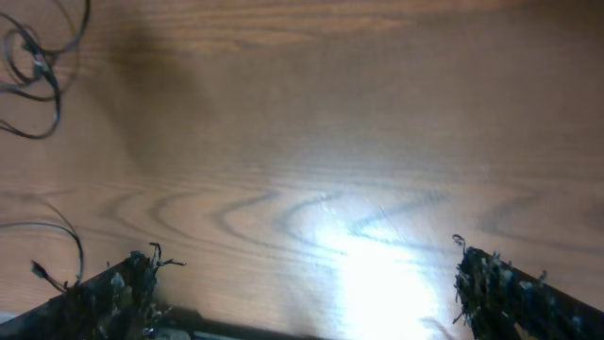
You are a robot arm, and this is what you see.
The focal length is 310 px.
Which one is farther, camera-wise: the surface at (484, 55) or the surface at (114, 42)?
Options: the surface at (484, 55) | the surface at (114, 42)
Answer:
the surface at (114, 42)
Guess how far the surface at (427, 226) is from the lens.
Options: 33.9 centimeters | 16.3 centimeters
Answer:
33.9 centimeters
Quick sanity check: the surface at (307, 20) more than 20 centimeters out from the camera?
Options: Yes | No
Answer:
Yes
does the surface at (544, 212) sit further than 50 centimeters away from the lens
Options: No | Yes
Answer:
No
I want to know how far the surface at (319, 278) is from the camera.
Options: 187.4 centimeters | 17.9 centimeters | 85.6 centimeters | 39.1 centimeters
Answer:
39.1 centimeters
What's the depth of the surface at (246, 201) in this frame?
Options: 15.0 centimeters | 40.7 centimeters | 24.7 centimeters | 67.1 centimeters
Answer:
40.7 centimeters
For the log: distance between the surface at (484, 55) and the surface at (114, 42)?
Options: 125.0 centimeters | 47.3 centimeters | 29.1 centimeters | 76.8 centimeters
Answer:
47.3 centimeters
